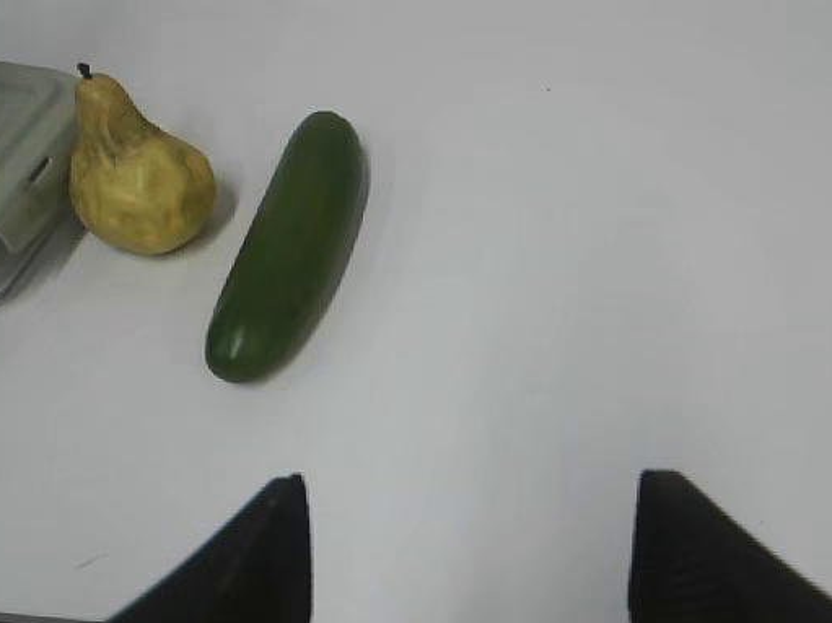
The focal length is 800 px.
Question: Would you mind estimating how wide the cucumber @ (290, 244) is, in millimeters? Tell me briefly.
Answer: The cucumber @ (290, 244) has a width of 55 millimeters.

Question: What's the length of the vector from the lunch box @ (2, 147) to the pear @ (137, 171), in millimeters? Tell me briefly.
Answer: The real-world distance between the lunch box @ (2, 147) and the pear @ (137, 171) is approximately 70 millimeters.

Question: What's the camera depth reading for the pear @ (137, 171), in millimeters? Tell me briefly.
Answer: The pear @ (137, 171) has a depth from the camera of 413 millimeters.

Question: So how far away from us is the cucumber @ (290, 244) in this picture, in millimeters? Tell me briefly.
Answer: The cucumber @ (290, 244) has a depth from the camera of 414 millimeters.

